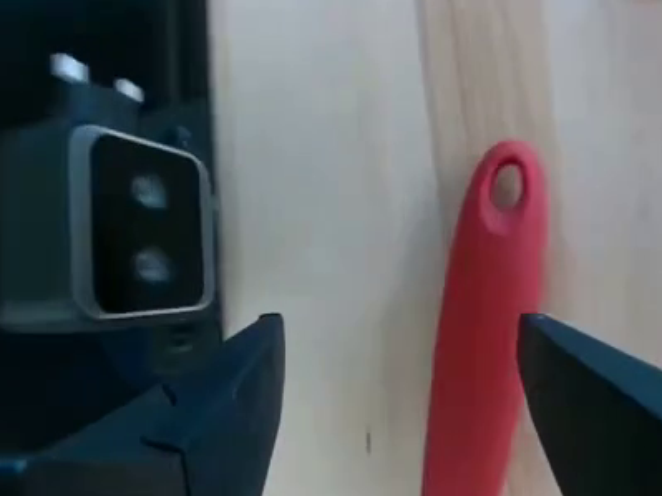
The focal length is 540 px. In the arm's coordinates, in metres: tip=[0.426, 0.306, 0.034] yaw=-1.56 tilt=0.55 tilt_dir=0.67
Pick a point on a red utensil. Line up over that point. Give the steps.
Red utensil: pixel (491, 292)
Where the gripper would land: (446, 329)
Offset right in the image ≈ 0.012 m
Offset up in the image ≈ 0.009 m
Image right, in the arm's axes = (cos(yaw), sin(yaw)) = (cos(-1.56), sin(-1.56)) = (0.011, -1.000)
Image up, in the arm's axes = (-sin(yaw), cos(yaw)) = (1.000, 0.011)
Move = offset right × image right + offset up × image up = 0.012 × (0.011, -1.000) + 0.009 × (1.000, 0.011) = (0.009, -0.012) m
Goal = tip + move = (0.426, 0.306) + (0.009, -0.012) = (0.435, 0.294) m
Distance to move = √(0.009² + (-0.012)²) = 0.015 m
Lined up before the move (within 0.02 m)? 0.015 < 0.02, so yes
